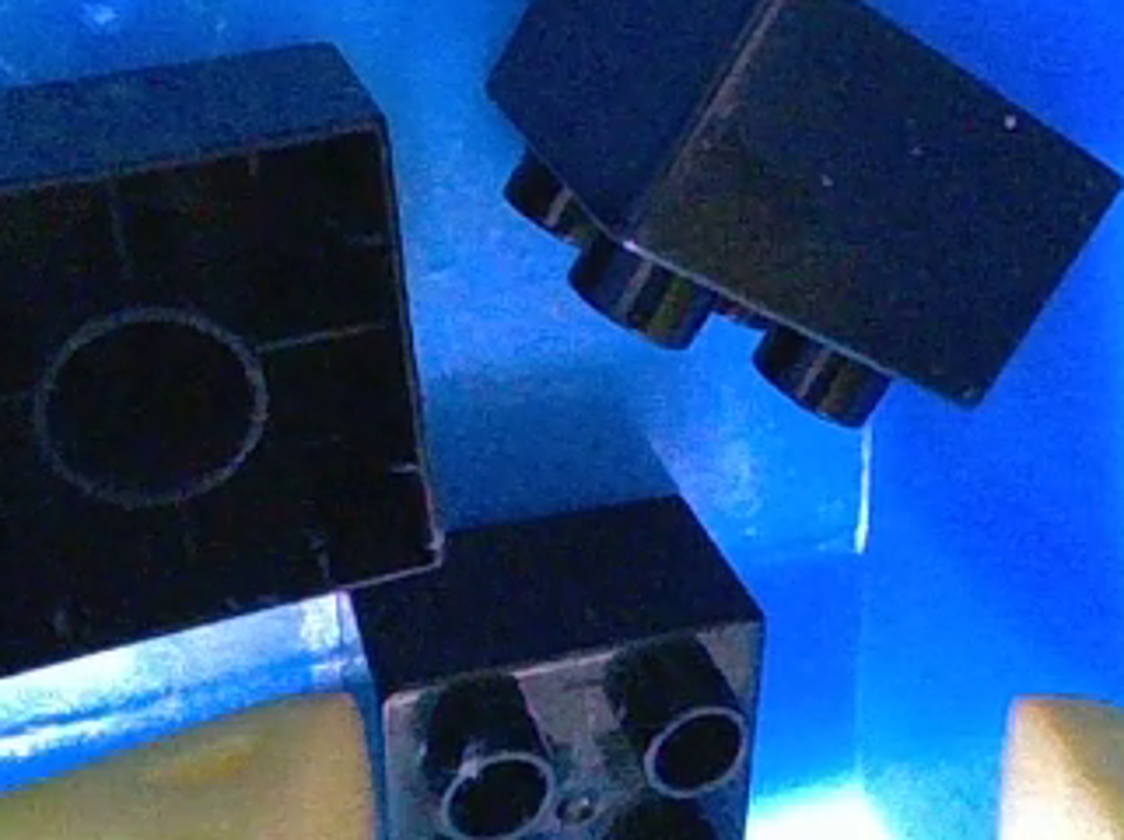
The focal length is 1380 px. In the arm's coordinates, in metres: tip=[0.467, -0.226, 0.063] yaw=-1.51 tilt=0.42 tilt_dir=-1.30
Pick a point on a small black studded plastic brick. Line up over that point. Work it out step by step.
Small black studded plastic brick: at (572, 754)
Spot straight below the gripper: (607, 645)
Gap right in the image ≈ -0.003 m
Gap up in the image ≈ -0.010 m
Image right, in the arm's axes = (cos(yaw), sin(yaw)) = (cos(-1.51), sin(-1.51)) = (0.061, -0.998)
Image up, in the arm's axes = (-sin(yaw), cos(yaw)) = (0.998, 0.061)
Move = gap right × image right + gap up × image up = -0.003 × (0.061, -0.998) + (-0.010) × (0.998, 0.061) = (-0.010, 0.002) m
Target = tip + move = (0.467, -0.226) + (-0.010, 0.002) = (0.457, -0.224) m
Distance to move = √((-0.010)² + 0.002²) = 0.010 m
Lined up already (within 0.02 m)? 0.010 < 0.02, so yes
